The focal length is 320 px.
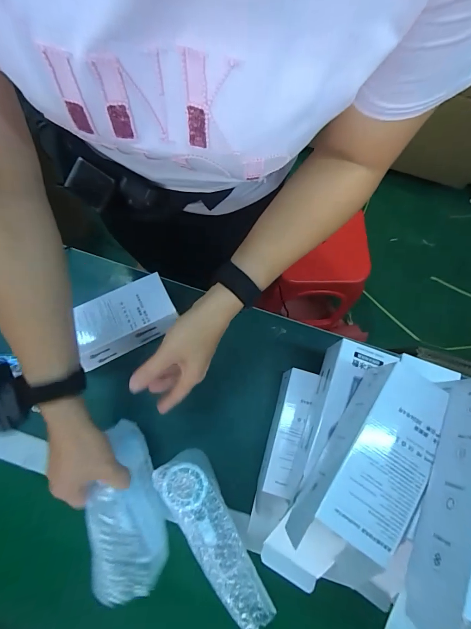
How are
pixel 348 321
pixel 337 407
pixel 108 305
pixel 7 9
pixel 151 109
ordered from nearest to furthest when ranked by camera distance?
pixel 7 9
pixel 151 109
pixel 337 407
pixel 108 305
pixel 348 321

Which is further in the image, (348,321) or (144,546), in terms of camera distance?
(348,321)

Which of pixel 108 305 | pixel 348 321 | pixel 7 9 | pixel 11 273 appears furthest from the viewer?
pixel 348 321

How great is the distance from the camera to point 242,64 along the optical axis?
17.4 cm

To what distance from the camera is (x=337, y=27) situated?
0.531ft

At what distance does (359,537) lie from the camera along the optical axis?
0.268 m

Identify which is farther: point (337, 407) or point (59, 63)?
point (337, 407)

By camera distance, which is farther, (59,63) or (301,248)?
(301,248)

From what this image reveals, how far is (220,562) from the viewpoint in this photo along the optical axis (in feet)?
1.228

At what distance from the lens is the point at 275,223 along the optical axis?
1.170 feet

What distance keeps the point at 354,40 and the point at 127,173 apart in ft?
0.954

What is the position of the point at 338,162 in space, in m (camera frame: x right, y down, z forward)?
(0.107, -0.157, 0.330)

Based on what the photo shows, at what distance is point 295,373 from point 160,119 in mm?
343

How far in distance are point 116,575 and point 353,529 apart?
300 mm

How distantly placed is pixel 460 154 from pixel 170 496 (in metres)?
1.507

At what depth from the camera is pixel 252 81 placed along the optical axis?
0.594 feet

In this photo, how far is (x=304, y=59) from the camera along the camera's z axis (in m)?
0.173

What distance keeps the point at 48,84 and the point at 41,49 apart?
2.2 centimetres

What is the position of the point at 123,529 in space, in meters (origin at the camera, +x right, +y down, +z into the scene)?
(-0.137, 0.262, 0.392)

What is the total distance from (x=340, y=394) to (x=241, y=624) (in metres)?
0.271

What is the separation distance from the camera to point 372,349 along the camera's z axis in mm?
389

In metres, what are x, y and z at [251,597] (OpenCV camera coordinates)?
(0.018, 0.316, 0.358)

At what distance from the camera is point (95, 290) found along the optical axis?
1.795ft
